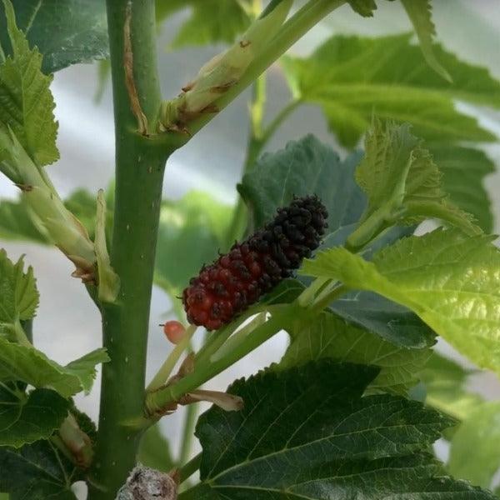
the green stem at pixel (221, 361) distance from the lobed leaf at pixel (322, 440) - 1.1 inches.
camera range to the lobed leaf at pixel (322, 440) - 8.7 inches.
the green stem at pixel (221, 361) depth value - 8.1 inches.
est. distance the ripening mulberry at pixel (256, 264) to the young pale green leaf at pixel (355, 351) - 1.1 inches.
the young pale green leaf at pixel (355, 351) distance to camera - 8.8 inches.
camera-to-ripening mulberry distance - 8.3 inches.
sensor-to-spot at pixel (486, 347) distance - 7.0 inches.
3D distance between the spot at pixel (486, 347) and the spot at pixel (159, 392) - 2.5 inches.
